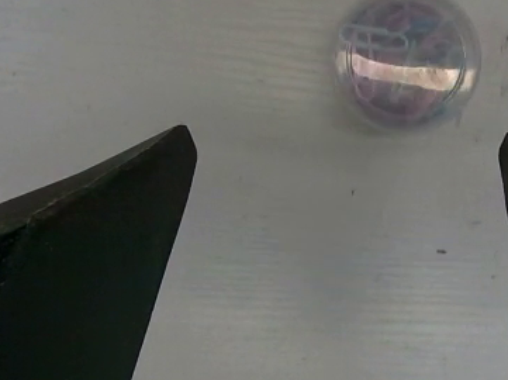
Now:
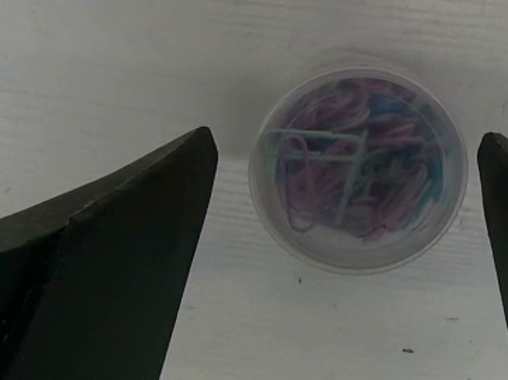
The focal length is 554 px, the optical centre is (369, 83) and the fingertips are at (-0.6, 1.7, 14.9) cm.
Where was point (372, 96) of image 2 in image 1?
[412, 17]
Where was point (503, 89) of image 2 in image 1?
[499, 36]
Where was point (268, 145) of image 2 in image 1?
[341, 36]
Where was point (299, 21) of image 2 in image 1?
out of view
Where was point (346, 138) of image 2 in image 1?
[396, 35]
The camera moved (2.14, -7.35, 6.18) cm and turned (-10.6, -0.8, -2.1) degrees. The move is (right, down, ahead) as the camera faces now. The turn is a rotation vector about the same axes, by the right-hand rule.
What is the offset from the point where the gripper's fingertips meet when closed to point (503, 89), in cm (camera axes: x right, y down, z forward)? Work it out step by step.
Same point in image 1: (499, 36)
Lens distortion: small
Without the rotation = (499, 36) rotated by (10.6, 0.8, 2.1) degrees = (515, -65)
Shift in y = -65 − 89 = -154 px
Pixels from centre = -65 − 83 = -148 px
Depth = (focal length × move down − pixels from centre × move ahead) ÷ shift = (554 × (-7.35) − (-148) × 6.18) ÷ (-154) = (-4071.9 − (-914.64)) ÷ (-154) = -3157.26 ÷ (-154) = 20.5 cm
Right of the camera = (x − centre x) × depth ÷ focal length = (503 − 369) × 20.5 ÷ 554 = 5.0 cm
Down from the camera = (y − centre y) × depth ÷ focal length = (89 − 83) × 20.5 ÷ 554 = 0.2 cm
From the fingertips = (right, down, depth) − fingertips = (5.0, 0.2, 20.5) − (-0.6, 1.7, 14.9) = (5.6, -1.5, 5.6) cm
Is that point where the fingertips would close? no
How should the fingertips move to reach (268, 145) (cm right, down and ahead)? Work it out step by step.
Same point in image 1: (341, 36)
Lens distortion: small
Without the rotation = (341, 36) rotated by (10.6, 0.8, 2.1) degrees = (352, -71)
Shift in y = -71 − 145 = -216 px
Pixels from centre = -71 − 83 = -154 px
Depth = (focal length × move down − pixels from centre × move ahead) ÷ shift = (554 × (-7.35) − (-154) × 6.18) ÷ (-216) = (-4071.9 − (-951.72)) ÷ (-216) = -3120.18 ÷ (-216) = 14.4 cm
Right of the camera = (x − centre x) × depth ÷ focal length = (268 − 369) × 14.4 ÷ 554 = -2.6 cm
Down from the camera = (y − centre y) × depth ÷ focal length = (145 − 83) × 14.4 ÷ 554 = 1.6 cm
From the fingertips = (right, down, depth) − fingertips = (-2.6, 1.6, 14.4) − (-0.6, 1.7, 14.9) = (-2.0, -0.1, -0.5) cm
Is that point where the fingertips would close? maybe
